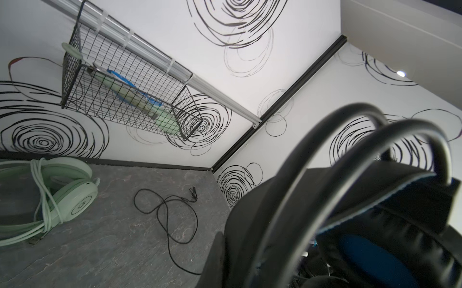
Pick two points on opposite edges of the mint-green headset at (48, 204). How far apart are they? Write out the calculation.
Physical size ≈ 15.4 cm
Edges: (47, 160), (50, 230)
Apparent size = √((50 − 47)² + (230 − 160)²) = 70 px
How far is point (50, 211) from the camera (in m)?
0.350
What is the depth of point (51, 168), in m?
0.389
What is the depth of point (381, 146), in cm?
6.4
